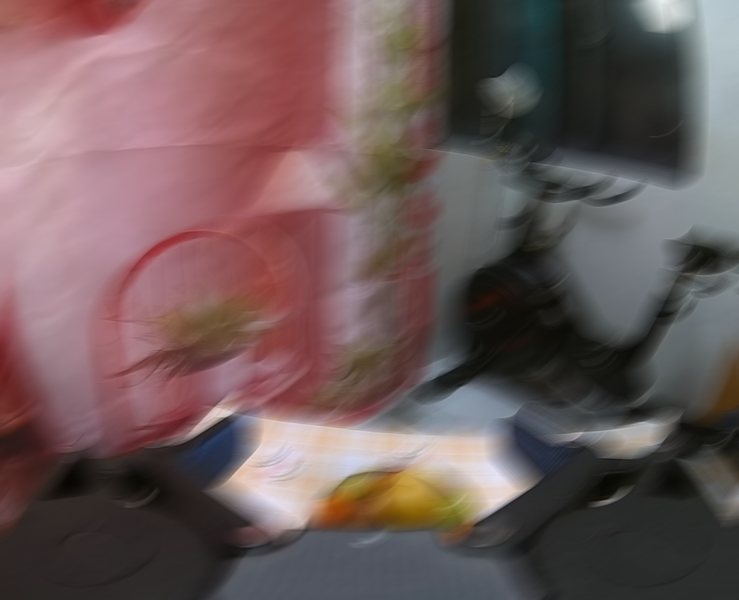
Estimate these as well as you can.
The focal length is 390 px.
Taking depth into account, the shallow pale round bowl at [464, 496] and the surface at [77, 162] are 68.6 cm apart.
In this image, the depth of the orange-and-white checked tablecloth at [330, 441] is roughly 58.8 cm.
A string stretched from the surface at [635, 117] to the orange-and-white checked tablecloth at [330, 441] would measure 167.9 cm.
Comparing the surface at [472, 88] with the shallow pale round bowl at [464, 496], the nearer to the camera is the shallow pale round bowl at [464, 496].
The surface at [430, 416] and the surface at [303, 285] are 76.2 cm apart.
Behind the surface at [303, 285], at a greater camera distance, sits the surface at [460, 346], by 103.6 cm.
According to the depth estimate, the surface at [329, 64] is 69.4 cm from the camera.
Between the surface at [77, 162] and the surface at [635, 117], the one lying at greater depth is the surface at [635, 117].
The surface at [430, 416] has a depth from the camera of 132.5 cm.
